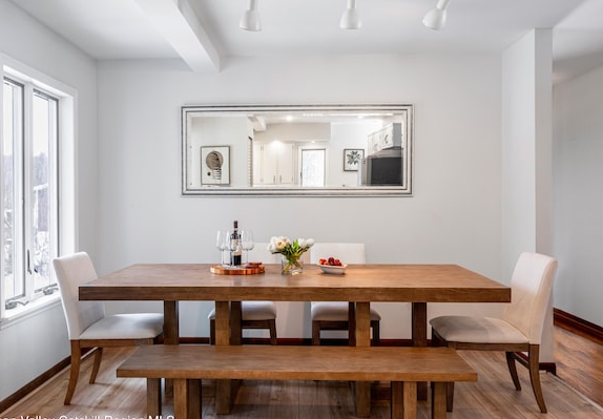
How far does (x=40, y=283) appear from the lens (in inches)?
129

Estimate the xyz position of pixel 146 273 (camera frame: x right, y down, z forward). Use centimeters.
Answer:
(-95, 39, 272)

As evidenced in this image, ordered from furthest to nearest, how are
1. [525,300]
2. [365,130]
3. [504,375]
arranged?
[365,130] → [504,375] → [525,300]

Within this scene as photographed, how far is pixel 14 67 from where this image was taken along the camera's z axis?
277cm

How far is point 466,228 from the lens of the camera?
3800 mm

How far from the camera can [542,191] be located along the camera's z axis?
3236mm

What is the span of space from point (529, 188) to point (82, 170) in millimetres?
3559

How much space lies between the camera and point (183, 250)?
3.88m

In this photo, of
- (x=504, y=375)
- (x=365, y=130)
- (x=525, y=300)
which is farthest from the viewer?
(x=365, y=130)

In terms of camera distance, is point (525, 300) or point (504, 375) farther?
point (504, 375)

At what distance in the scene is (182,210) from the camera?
153 inches

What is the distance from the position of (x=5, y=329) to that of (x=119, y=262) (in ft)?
4.07

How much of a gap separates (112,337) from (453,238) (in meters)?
2.75

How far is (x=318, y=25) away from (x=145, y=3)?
123cm

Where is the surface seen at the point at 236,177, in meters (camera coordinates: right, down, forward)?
(-0.56, -0.27, 3.84)

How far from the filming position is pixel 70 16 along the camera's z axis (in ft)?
9.80

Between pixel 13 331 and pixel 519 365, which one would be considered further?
pixel 519 365

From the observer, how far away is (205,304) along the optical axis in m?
3.90

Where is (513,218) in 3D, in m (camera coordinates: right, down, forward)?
(1.73, 0.08, 3.59)

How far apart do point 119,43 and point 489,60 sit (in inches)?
121

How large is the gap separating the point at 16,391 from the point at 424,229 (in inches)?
125

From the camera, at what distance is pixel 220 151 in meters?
3.85

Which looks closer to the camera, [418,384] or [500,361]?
[418,384]
